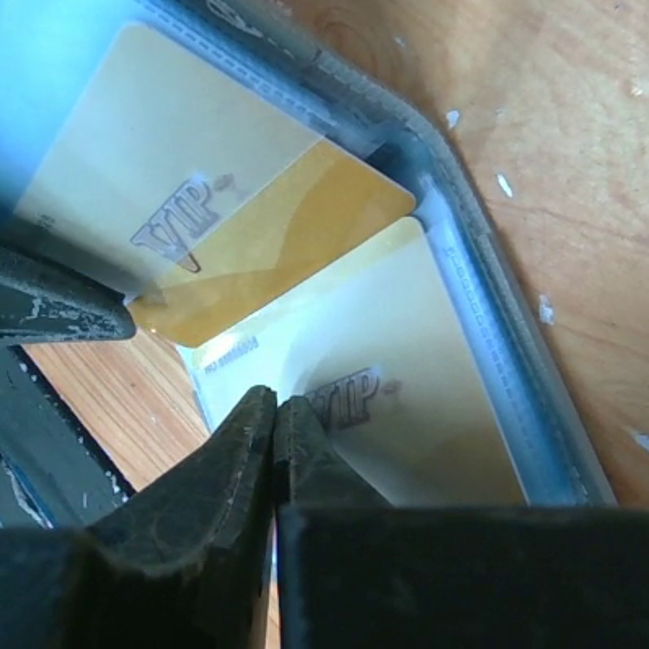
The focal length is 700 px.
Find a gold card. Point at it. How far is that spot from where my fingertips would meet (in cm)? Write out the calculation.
Where the fingertips would meet: at (277, 403), depth ≈ 14.9 cm
Gold card: at (194, 199), depth ≈ 12.4 cm
Ahead = object depth - fingertip depth = 12.4 - 14.9 = -2.5 cm
Right of the fingertips ≈ -1.4 cm
Down from the fingertips ≈ -3.9 cm
Straight-line distance = sqrt(ahead^2 + right^2 + down^2) = sqrt((-2.5)^2 + (-1.4)^2 + (-3.9)^2) = 4.8 cm
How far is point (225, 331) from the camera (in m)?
0.166
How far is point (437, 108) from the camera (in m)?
0.117
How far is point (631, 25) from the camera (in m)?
0.093
